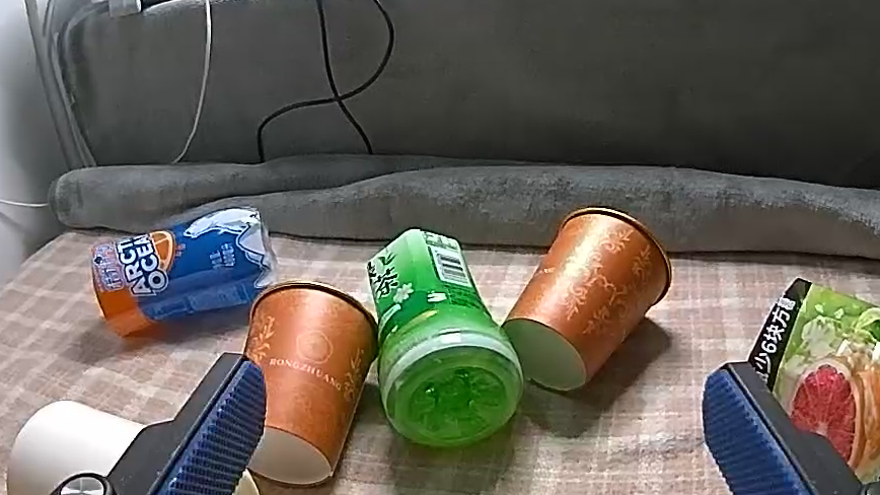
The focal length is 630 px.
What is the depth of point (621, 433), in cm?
27.9
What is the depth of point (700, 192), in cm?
39.6
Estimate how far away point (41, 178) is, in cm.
55.2
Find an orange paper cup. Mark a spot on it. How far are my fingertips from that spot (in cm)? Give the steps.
Where the fingertips would meet: at (484, 369), depth ~ 12.9 cm
Orange paper cup: at (602, 273), depth ~ 30.7 cm
Forward = object depth - fingertip depth = 30.7 - 12.9 = 17.8 cm
Right of the fingertips ~ 6.0 cm
Down from the fingertips ~ 0.1 cm
Total distance = sqrt(forward**2 + right**2 + down**2) = sqrt(17.8**2 + 6.0**2 + 0.1**2) = 18.8 cm
